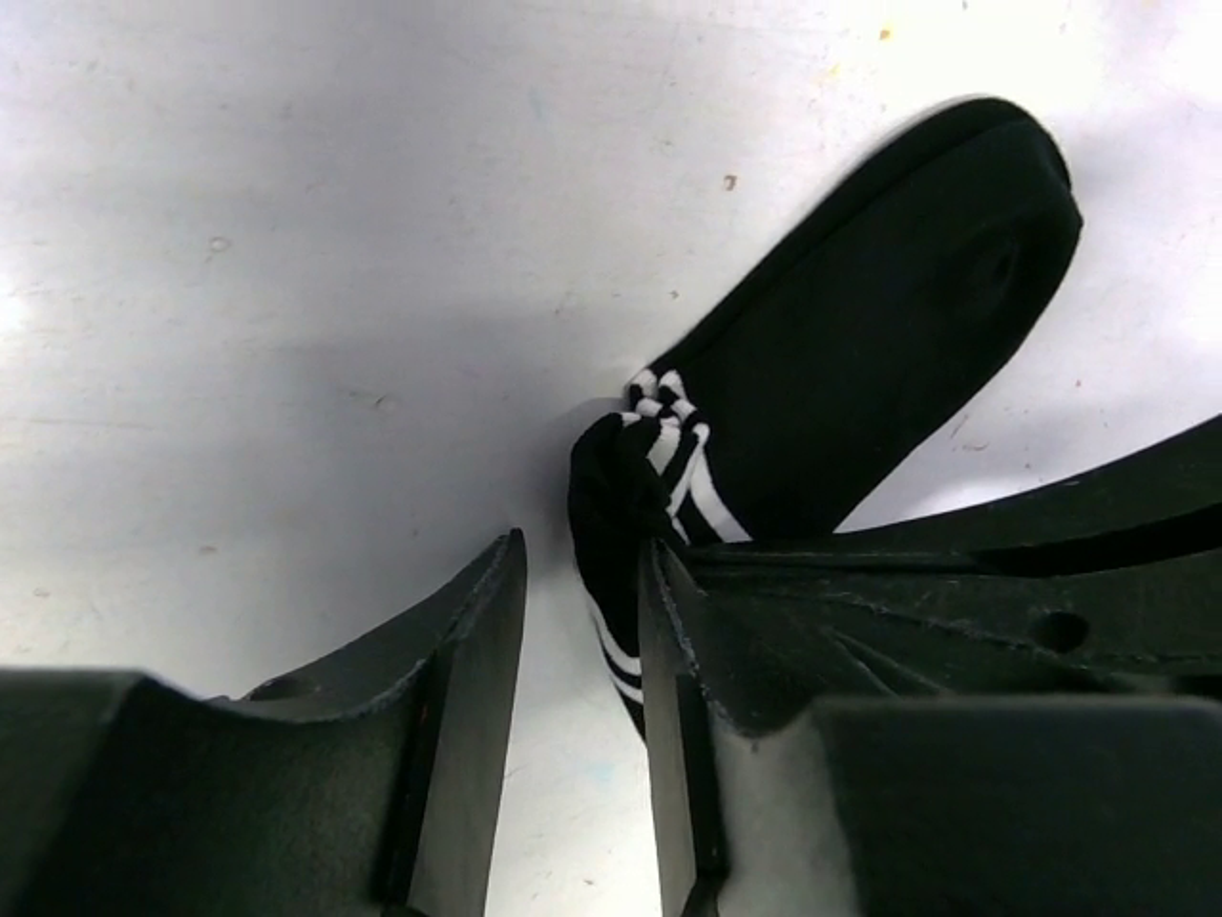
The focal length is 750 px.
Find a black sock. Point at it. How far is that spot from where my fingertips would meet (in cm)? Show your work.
Where the fingertips would meet: at (578, 552), depth ≈ 14.9 cm
Black sock: at (860, 363), depth ≈ 17.7 cm
Forward = object depth − fingertip depth = 17.7 − 14.9 = 2.8 cm
Right of the fingertips ≈ 6.6 cm
Down from the fingertips ≈ -4.1 cm
Distance = √(forward² + right² + down²) = √(2.8² + 6.6² + (-4.1)²) = 8.3 cm
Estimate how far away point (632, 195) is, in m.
0.131
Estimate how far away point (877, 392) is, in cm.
18.5
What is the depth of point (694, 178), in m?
0.136
